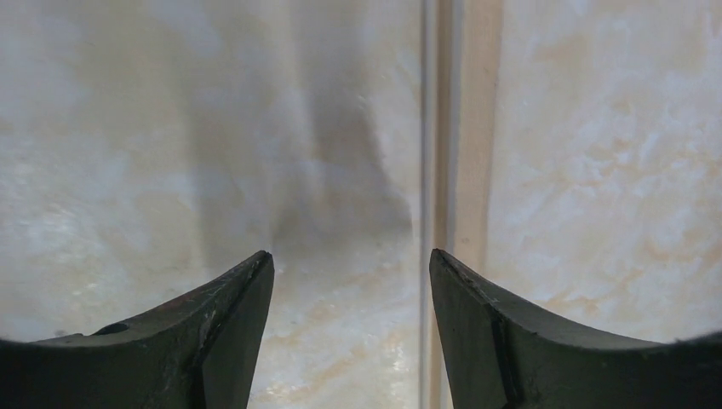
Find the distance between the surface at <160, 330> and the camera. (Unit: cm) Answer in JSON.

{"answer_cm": 7.1}

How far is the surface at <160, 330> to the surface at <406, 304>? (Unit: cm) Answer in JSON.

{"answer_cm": 12.7}

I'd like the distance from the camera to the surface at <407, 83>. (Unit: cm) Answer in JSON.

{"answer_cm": 14.4}

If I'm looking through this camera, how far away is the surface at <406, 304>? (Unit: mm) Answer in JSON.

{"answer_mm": 180}

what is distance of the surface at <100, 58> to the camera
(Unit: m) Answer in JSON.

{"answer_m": 0.120}

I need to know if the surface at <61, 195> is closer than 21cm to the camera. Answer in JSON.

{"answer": true}

